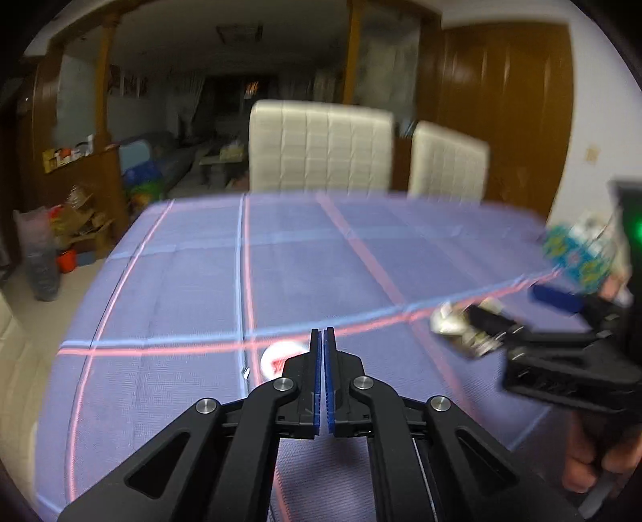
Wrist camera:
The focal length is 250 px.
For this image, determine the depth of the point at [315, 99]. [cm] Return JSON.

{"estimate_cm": 383.9}

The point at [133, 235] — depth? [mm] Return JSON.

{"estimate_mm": 316}

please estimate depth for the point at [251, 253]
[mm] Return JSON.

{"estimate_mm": 299}

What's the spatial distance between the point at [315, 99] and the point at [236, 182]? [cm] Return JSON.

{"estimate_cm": 248.5}

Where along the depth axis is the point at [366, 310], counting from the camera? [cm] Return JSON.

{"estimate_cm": 23.5}

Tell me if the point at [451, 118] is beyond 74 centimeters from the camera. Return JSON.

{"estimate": true}

